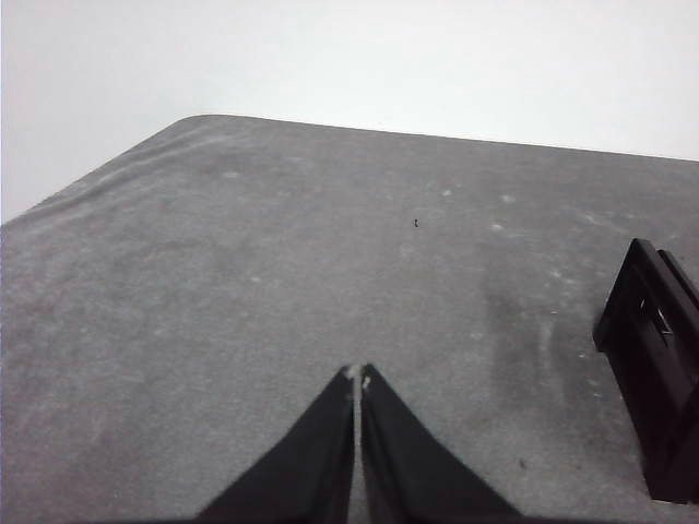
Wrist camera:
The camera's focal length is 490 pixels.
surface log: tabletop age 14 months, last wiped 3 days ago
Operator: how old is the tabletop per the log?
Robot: The tabletop is 14 months old.
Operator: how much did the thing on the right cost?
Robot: Can't tell from the photo.
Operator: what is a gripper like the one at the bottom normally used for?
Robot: It's used for grasping and moving objects.
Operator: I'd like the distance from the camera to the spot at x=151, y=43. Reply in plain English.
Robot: The distance from the camera to the spot at x=151, y=43 comes out to 68.6 centimeters.
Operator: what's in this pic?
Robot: A mostly empty dark grey surface with a black slotted object at the right edge, dark gripper fingers at the bottom and a pale background behind.
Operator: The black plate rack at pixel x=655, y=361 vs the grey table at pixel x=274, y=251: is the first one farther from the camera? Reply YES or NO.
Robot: NO
